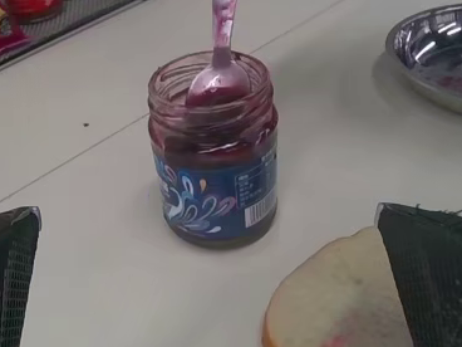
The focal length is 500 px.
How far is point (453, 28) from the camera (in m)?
0.354
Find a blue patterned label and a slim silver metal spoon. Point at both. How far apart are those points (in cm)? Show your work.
Blue patterned label: pixel (207, 196), depth ≈ 22.3 cm
Slim silver metal spoon: pixel (220, 19), depth ≈ 22.0 cm
Offset in the image plane ≈ 7.8 cm
Depth offset = 22.3 - 22.0 = 0.3 cm
Distance = √(offset in the image plane² + depth offset²) = √(7.8² + 0.3²) = 7.8 cm
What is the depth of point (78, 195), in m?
0.297
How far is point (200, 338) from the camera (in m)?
0.214
